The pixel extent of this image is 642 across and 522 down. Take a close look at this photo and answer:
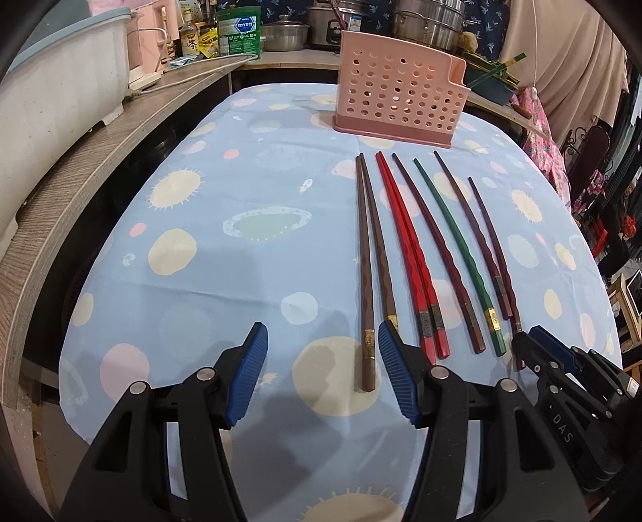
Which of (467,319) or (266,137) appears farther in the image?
(266,137)

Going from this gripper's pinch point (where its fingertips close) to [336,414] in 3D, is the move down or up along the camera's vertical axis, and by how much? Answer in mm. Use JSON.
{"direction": "down", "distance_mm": 55}

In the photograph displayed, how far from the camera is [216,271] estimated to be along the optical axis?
0.568 feet

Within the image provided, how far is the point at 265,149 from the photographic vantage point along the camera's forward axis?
0.270m

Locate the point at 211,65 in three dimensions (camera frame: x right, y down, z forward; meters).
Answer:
(-0.257, -0.456, 0.398)

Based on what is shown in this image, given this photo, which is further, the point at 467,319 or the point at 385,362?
the point at 467,319

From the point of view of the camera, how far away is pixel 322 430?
0.117 m

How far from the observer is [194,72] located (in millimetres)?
358

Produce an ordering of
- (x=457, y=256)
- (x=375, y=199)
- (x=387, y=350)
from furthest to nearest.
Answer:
(x=375, y=199) → (x=457, y=256) → (x=387, y=350)

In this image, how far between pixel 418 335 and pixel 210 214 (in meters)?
0.197

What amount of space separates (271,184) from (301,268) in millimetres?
102

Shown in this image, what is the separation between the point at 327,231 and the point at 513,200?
27.1cm

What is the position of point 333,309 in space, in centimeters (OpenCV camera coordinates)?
(0.8, 3.3, 16.3)

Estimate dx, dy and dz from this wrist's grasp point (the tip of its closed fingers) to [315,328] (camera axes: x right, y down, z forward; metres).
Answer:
(-0.003, 0.009, 0.024)

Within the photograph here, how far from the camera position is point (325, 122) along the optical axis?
0.324 m

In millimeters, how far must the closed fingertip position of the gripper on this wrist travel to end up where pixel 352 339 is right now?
33

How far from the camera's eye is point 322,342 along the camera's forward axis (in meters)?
0.149

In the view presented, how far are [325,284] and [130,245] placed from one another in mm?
184

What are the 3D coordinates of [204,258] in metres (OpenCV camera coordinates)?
(-0.092, -0.001, 0.179)

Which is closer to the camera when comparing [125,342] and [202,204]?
[125,342]

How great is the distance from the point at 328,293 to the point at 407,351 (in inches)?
3.37

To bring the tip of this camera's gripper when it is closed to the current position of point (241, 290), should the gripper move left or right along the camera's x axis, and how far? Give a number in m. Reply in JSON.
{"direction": "left", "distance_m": 0.056}

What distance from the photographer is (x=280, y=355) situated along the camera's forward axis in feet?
0.468

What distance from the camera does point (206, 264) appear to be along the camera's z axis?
0.576 feet

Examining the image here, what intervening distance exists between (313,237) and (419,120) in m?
0.242

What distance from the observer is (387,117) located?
0.283 m

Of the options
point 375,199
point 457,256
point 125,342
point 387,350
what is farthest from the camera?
point 375,199
